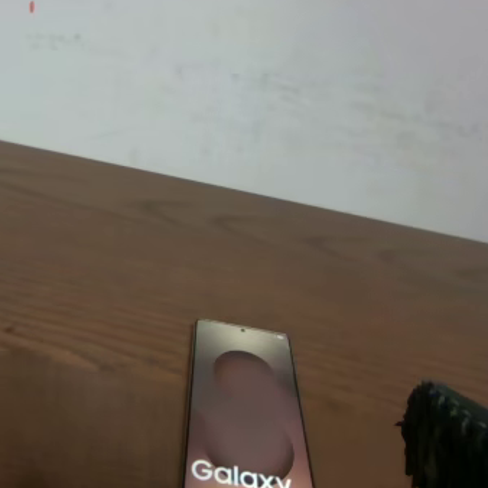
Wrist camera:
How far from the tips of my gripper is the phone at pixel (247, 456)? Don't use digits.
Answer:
Twenty centimetres.
